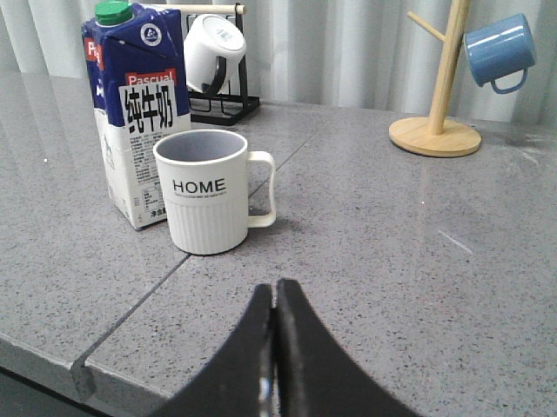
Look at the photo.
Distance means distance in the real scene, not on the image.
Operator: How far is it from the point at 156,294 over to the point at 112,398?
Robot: Approximately 8.3 cm.
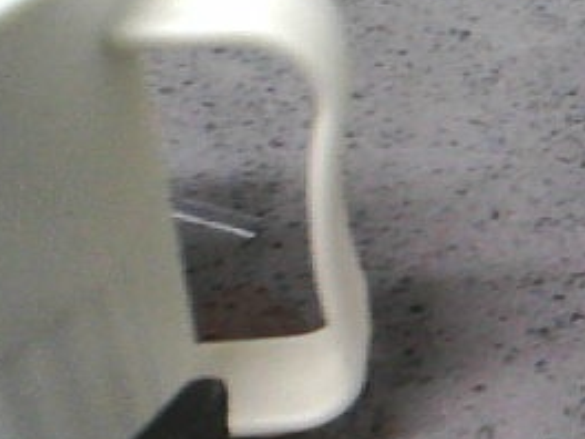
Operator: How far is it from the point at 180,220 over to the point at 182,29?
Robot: Approximately 10.6 cm.
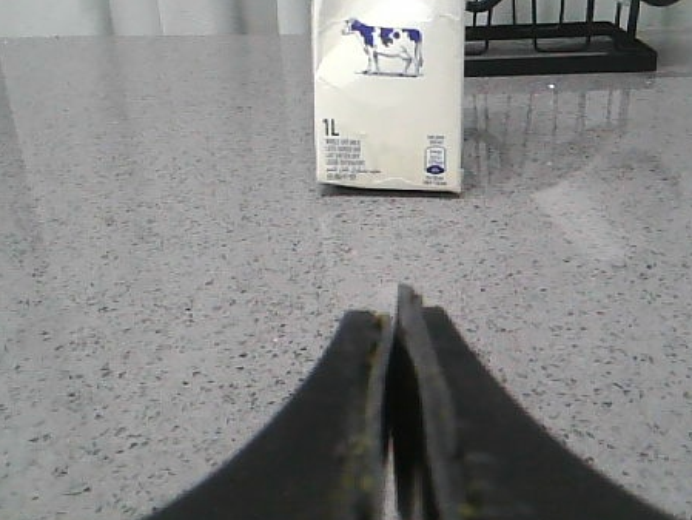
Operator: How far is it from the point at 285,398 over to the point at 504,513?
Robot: Approximately 18.7 cm.
